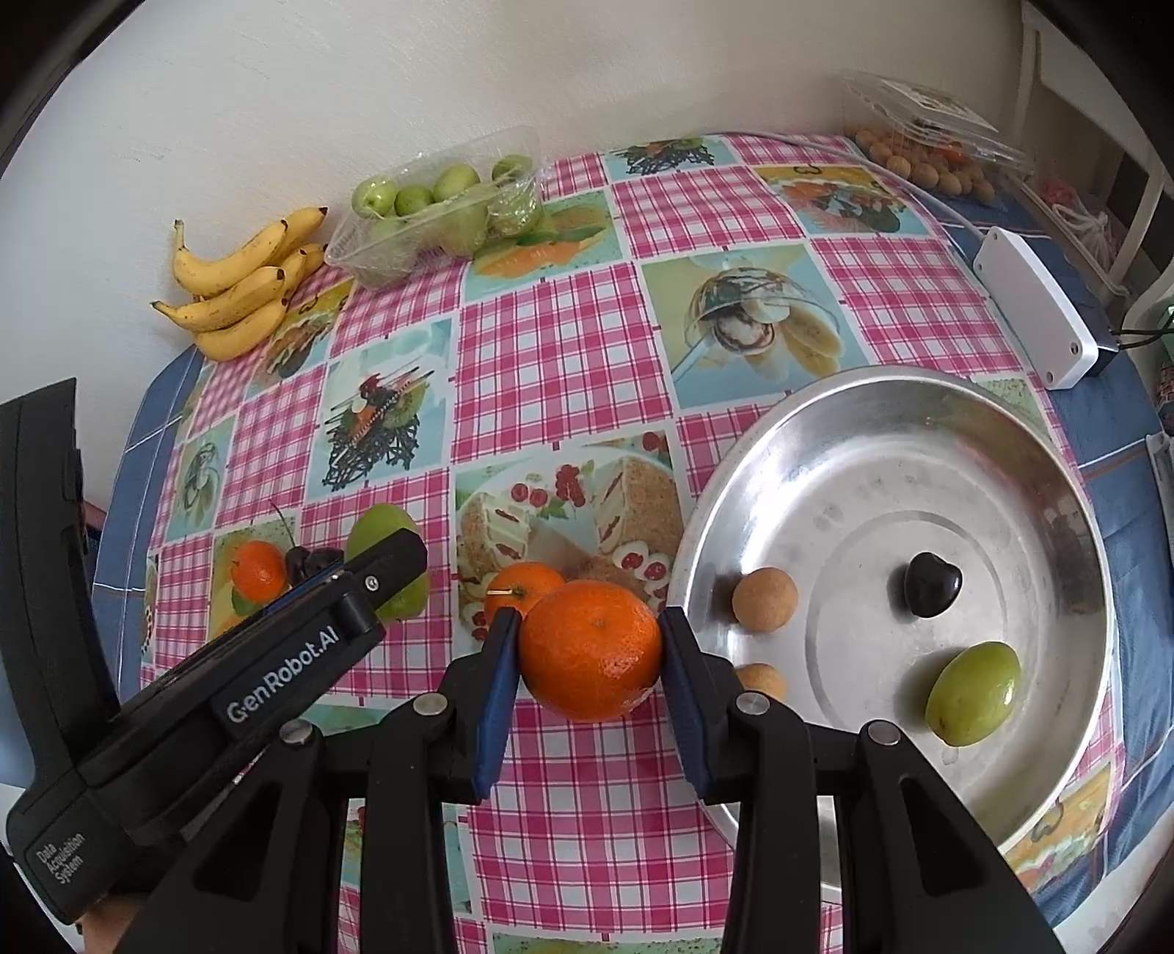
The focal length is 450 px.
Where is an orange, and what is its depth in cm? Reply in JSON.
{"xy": [591, 649], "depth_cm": 9.9}
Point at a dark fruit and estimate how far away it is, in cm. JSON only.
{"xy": [932, 583], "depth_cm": 14.2}
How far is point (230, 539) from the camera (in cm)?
27.4
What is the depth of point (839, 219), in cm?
23.9
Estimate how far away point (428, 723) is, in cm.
7.2
